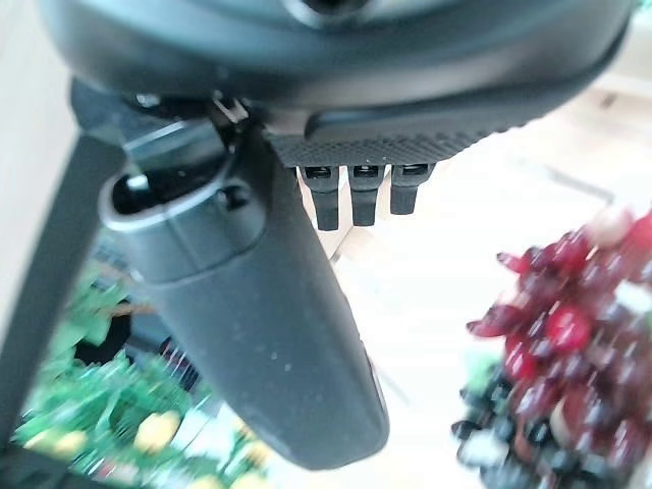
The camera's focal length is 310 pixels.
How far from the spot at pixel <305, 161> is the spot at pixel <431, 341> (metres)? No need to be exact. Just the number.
0.26

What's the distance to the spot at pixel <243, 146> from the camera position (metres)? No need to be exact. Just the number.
0.05

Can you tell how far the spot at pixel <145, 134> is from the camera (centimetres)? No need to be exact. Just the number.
5

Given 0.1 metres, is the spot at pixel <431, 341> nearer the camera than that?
nope

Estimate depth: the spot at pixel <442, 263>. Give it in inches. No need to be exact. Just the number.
12

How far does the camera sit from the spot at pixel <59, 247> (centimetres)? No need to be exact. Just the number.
12

